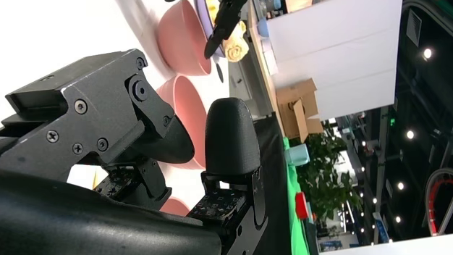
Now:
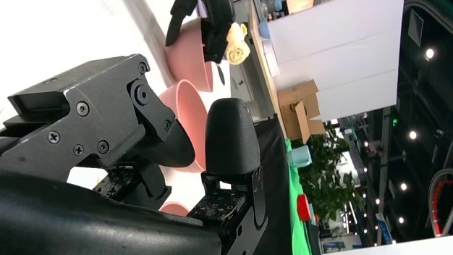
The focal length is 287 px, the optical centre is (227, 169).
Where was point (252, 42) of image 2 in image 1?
[250, 40]
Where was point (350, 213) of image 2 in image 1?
[347, 212]
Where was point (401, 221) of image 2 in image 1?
[398, 220]
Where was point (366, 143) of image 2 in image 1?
[364, 143]
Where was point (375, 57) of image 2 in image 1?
[373, 56]
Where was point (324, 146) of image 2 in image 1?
[322, 145]
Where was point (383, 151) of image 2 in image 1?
[381, 150]
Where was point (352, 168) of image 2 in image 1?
[350, 167]
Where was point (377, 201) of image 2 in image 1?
[374, 200]
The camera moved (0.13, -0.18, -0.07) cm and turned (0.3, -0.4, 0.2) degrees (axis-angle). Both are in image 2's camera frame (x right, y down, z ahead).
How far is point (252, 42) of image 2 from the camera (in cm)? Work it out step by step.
Match in image 1: (250, 40)
Lens distortion: small
Without the rotation = (250, 40) rotated by (-0.3, 0.4, -0.2) degrees = (252, 42)
Disparity in x = 252 - 252 = 0 px, too small to triangulate
Depth by eye ≈ 177.2 cm
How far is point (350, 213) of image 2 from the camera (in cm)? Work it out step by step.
Match in image 1: (347, 212)
Lens distortion: small
Without the rotation = (347, 212) rotated by (-0.3, 0.4, -0.2) degrees = (350, 213)
Disparity in x = 350 - 350 = 0 px, too small to triangulate
Depth by eye ≈ 451.7 cm
